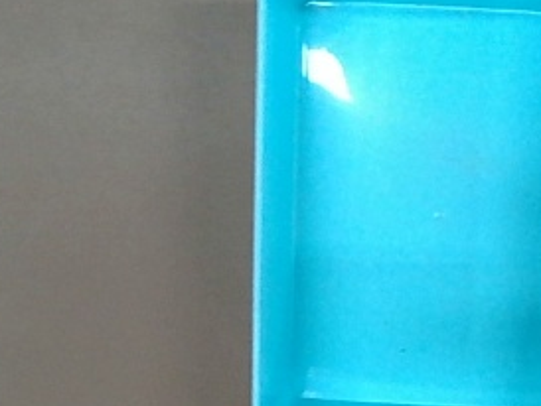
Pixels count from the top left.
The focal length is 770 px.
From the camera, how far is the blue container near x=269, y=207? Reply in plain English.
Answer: Seen from the camera, the blue container near x=269, y=207 lies at a depth of 20.0 inches.
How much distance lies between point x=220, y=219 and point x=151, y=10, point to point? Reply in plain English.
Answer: The distance of point x=220, y=219 from point x=151, y=10 is about 6.2 inches.
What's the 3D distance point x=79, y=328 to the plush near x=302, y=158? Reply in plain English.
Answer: No plush in view, so I can't say.
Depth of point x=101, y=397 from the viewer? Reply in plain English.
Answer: From the lens, point x=101, y=397 is about 24.8 inches away.
